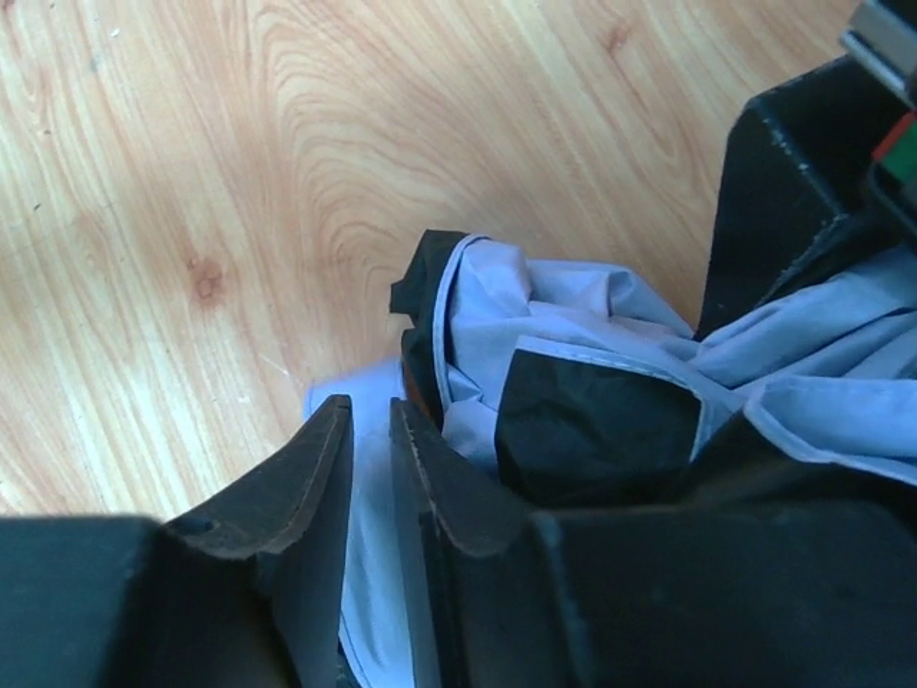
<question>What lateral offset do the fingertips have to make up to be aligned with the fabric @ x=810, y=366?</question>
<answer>64 mm to the right.</answer>
